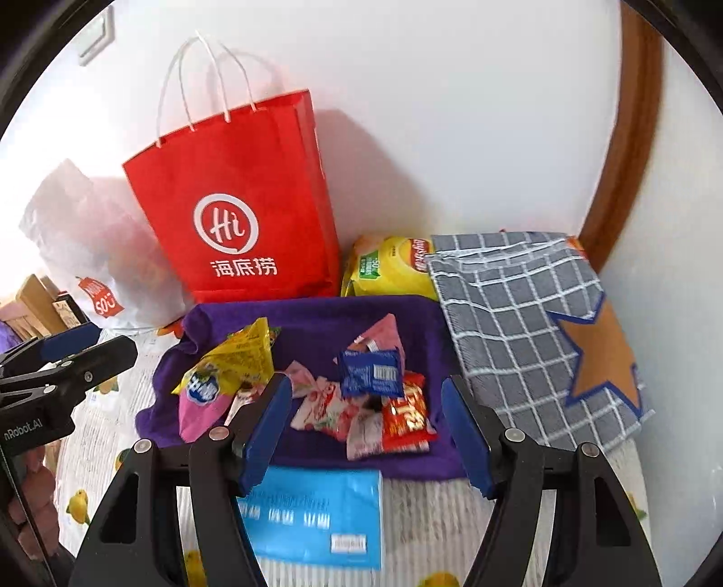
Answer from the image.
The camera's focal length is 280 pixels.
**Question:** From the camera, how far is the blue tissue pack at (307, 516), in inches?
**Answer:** The camera is 6.4 in from the blue tissue pack at (307, 516).

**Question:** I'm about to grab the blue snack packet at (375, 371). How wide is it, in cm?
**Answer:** 5.4 cm, roughly.

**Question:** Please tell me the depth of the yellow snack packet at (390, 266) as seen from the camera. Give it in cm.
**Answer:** About 37.1 cm.

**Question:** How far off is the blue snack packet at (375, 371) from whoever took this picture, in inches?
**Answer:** About 9.5 in from the camera.

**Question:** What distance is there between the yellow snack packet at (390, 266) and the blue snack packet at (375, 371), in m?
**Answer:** Approximately 0.173 m.

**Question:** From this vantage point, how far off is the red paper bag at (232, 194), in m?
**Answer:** Looks like 0.245 m.

